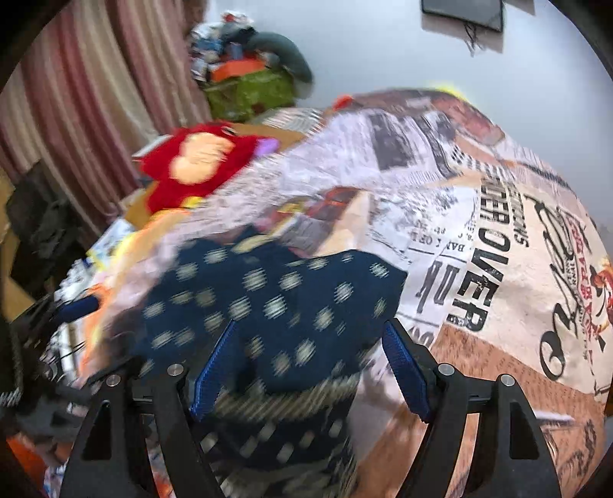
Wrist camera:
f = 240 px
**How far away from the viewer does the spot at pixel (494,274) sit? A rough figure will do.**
It's roughly 18 cm from the lens.

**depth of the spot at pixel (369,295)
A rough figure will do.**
It's about 15 cm away.

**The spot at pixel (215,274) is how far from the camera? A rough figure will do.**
Looks like 15 cm.

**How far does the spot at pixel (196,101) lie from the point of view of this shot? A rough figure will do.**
Its depth is about 120 cm.

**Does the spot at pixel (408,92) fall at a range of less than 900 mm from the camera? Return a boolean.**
true

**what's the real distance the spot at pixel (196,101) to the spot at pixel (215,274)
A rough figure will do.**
Somewhere around 165 cm.

